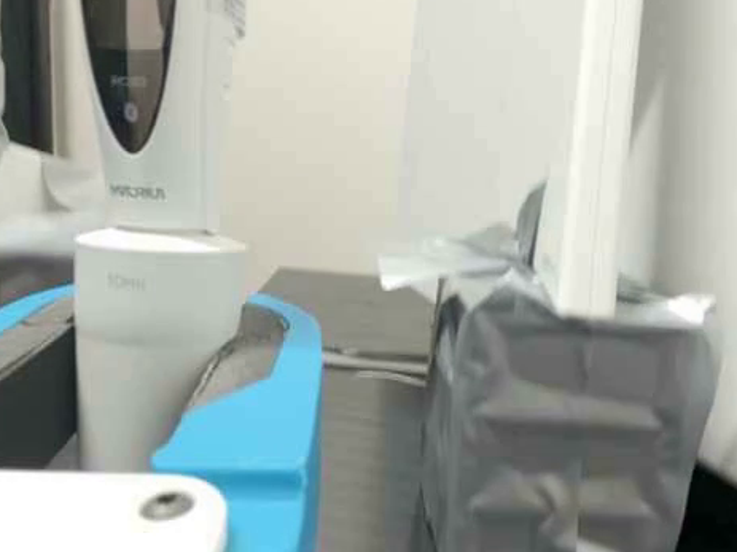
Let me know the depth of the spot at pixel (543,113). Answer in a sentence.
In camera coordinates, the spot at pixel (543,113) has a depth of 372 mm.
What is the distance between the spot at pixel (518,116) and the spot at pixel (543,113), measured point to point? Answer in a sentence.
The real-world distance between the spot at pixel (518,116) and the spot at pixel (543,113) is approximately 26 mm.
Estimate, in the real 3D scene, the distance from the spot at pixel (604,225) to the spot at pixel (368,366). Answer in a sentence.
Taking depth into account, the spot at pixel (604,225) and the spot at pixel (368,366) are 289 mm apart.
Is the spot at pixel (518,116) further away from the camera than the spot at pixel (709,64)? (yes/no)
yes
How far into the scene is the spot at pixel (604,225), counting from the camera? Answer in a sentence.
Along the camera's viewing axis, the spot at pixel (604,225) is 249 mm out.
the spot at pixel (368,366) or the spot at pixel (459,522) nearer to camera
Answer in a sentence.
Measured from the camera, the closer of the spot at pixel (368,366) and the spot at pixel (459,522) is the spot at pixel (459,522).
